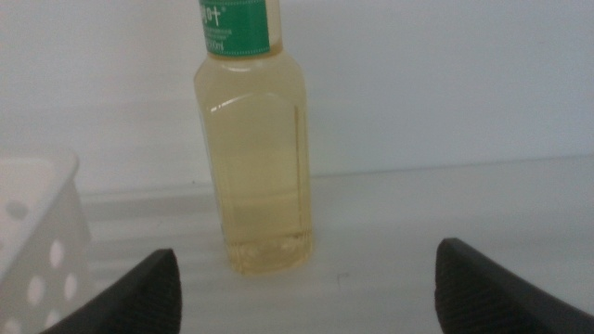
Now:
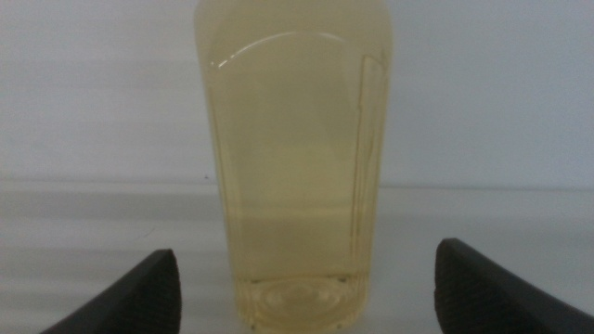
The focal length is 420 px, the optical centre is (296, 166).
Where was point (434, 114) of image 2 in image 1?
[346, 121]
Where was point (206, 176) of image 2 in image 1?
[191, 182]
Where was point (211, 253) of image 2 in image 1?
[204, 232]
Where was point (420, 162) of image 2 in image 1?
[342, 155]
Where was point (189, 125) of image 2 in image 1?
[177, 146]
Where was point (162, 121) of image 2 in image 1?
[157, 144]
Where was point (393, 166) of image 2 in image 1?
[324, 159]
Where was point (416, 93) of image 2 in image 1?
[331, 109]
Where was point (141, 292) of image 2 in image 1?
on the gripper
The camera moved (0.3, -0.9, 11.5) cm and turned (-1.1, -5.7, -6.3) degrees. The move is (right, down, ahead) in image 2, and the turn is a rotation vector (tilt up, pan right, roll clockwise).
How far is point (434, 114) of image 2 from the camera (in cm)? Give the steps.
Same point in image 1: (346, 121)
Lens distortion: small
Corrected for the turn = (346, 121) rotated by (1.1, 5.7, 6.3) degrees = (394, 120)
Parallax in x = 394 − 434 = -40 px
Pixels from centre = 394 − 296 = 98 px
Depth = (focal length × move right − pixels from centre × move ahead) ÷ parallax = (420 × 0.3 − 98 × 11.5) ÷ (-40) = (126 − 1127) ÷ (-40) = -1001 ÷ (-40) = 25.0 cm
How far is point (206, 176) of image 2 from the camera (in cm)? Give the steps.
Same point in image 1: (191, 182)
Lens distortion: small
Corrected for the turn = (191, 182) rotated by (1.1, 5.7, 6.3) degrees = (234, 165)
Parallax in x = 234 − 206 = 28 px
Pixels from centre = 234 − 296 = -62 px
Depth = (focal length × move right − pixels from centre × move ahead) ÷ parallax = (420 × 0.3 − (-62) × 11.5) ÷ 28 = (126 − (-713)) ÷ 28 = 839 ÷ 28 = 30.0 cm
